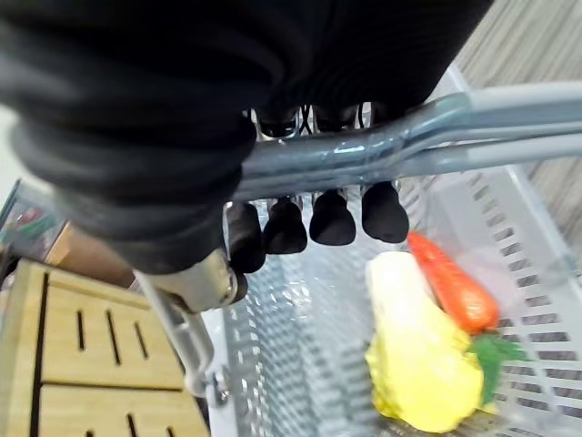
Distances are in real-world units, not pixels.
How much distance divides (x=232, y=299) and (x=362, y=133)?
0.241 feet

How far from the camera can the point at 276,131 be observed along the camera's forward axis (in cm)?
10.2

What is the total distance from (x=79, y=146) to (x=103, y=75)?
13 millimetres

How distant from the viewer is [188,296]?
3.41 inches

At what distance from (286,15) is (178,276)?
0.066 meters

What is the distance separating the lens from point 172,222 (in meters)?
0.060

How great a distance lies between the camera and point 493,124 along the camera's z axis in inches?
3.25

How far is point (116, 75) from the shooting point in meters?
0.039

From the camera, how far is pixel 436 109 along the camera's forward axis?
0.082m

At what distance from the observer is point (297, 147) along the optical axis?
0.094m

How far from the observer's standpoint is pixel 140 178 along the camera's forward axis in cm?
5.0

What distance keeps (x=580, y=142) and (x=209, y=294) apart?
0.428 feet

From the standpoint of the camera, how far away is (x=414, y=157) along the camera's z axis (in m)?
0.093

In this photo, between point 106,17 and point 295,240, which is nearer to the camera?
point 106,17

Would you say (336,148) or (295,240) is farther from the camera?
(295,240)

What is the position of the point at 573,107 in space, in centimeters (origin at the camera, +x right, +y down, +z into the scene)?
(8.6, -3.6, 7.9)

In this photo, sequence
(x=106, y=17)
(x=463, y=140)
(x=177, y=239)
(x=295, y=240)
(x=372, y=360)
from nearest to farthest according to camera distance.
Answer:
1. (x=106, y=17)
2. (x=177, y=239)
3. (x=463, y=140)
4. (x=295, y=240)
5. (x=372, y=360)

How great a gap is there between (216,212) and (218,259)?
0.068 feet

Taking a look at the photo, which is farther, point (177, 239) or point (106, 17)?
point (177, 239)

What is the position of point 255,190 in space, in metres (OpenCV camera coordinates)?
(-0.011, -0.014, 0.102)

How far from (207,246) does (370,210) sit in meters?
0.072

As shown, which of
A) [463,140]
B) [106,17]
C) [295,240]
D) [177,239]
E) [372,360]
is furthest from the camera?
[372,360]

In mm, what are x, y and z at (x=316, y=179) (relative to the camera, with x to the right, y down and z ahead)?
(11, -18, 99)
